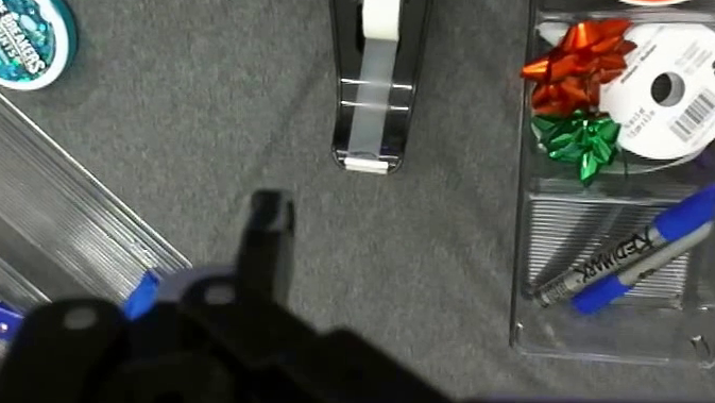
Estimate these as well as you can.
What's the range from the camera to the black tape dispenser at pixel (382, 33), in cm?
It's roughly 43.3 cm from the lens.

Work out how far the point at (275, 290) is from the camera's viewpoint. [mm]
Around 129 mm.

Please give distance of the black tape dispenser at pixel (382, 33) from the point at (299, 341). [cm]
Roughly 35.2 cm.

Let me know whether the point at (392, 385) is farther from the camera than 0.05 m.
Yes.

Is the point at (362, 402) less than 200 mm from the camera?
Yes.

